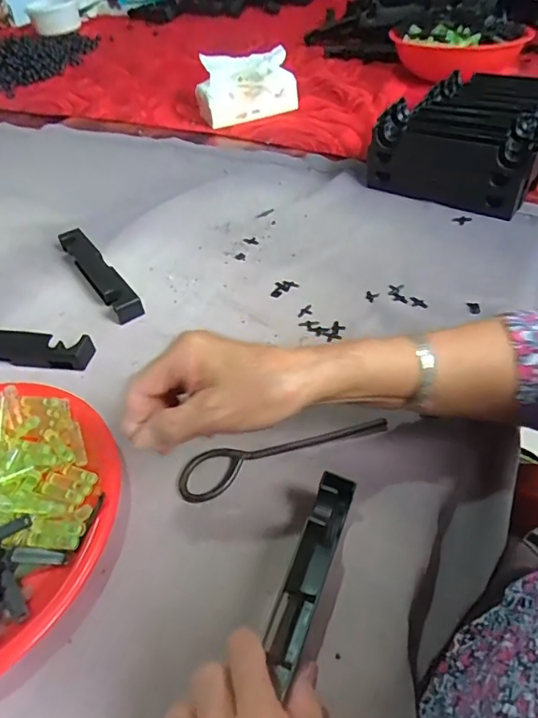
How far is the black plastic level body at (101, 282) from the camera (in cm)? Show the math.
Endpoints: (68, 231), (135, 319)
True span: about 13.2 cm
Apparent span = sqrt((135 - 68)^2 + (319 - 231)^2) = 111 px
Focal length: about 500 px
Depth = focal length * true span / apparent span = 500 * 13.2 / 111 = 59.5 cm
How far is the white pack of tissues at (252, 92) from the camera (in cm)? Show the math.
Endpoints: (194, 92), (296, 81)
True span: about 18.3 cm
Apparent span = sqrt((296 - 194)^2 + (92 - 81)^2) = 103 px
Depth = focal length * true span / apparent span = 500 * 18.3 / 103 = 88.8 cm
